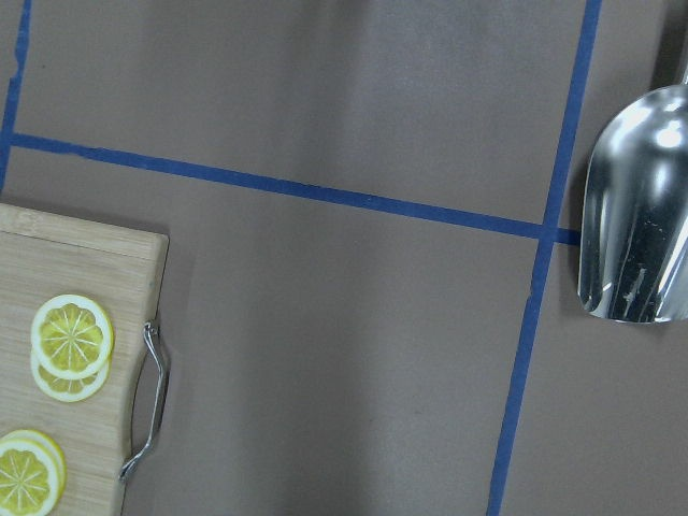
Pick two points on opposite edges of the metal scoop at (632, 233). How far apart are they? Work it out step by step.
True size ~ 13.9 cm
Edges: (632, 102), (632, 321)
Apparent size = 321 - 102 = 219 px
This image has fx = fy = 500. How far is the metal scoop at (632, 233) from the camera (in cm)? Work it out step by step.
Distance from the camera = focal length * true size / apparent size = 500 * 13.9 / 219 = 31.7 cm
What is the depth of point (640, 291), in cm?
32.0
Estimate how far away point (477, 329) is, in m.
0.345
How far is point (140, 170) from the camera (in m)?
0.364
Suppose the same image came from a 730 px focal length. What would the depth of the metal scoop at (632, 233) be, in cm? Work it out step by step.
Distance from the camera = focal length * true size / apparent size = 730 * 13.9 / 219 = 46.3 cm
